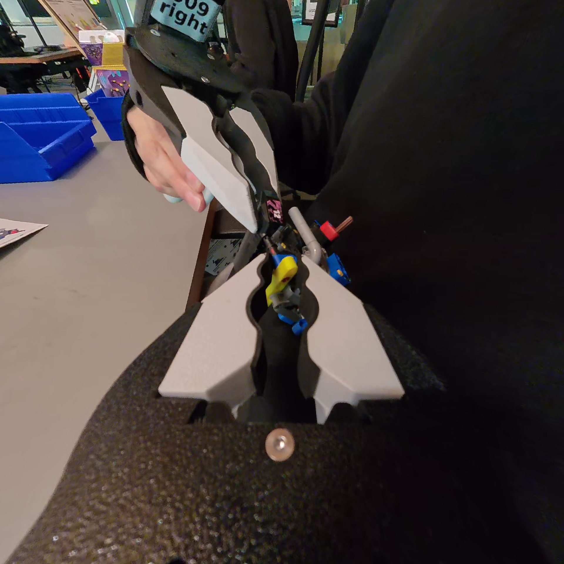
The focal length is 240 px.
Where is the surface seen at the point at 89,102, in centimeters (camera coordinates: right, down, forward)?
(-49.4, -46.0, 60.7)

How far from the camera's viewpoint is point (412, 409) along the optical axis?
0.060 metres

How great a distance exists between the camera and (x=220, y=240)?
41.1 cm

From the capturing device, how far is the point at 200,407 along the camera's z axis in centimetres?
6.2

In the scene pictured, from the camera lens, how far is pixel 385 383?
0.217 ft

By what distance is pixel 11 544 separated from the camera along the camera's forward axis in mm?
144

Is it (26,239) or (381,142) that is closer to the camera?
(381,142)

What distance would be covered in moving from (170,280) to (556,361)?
0.312 meters

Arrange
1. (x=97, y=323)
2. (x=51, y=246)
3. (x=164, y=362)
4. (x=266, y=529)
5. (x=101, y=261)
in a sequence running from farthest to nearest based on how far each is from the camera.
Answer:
(x=51, y=246), (x=101, y=261), (x=97, y=323), (x=164, y=362), (x=266, y=529)

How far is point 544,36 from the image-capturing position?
97mm

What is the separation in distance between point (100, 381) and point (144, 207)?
11.46 inches

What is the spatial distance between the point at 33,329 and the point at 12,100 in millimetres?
617

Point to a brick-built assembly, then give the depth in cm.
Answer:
[282,293], 14.7 cm

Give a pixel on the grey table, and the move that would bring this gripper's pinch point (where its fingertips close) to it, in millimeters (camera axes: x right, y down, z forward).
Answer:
(91, 274), offset (-237, 5, 142)

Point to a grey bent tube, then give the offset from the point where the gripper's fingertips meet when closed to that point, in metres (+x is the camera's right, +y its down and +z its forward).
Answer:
(308, 236), offset (0.017, -0.016, 0.004)

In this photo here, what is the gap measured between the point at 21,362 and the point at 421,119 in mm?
377

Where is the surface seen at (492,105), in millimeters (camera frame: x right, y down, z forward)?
(101, -84, 113)

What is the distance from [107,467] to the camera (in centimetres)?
5.0

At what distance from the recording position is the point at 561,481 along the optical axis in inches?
3.39

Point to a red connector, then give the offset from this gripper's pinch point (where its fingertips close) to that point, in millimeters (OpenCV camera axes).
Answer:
[329,229], offset (36, -26, 28)

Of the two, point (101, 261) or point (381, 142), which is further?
point (101, 261)
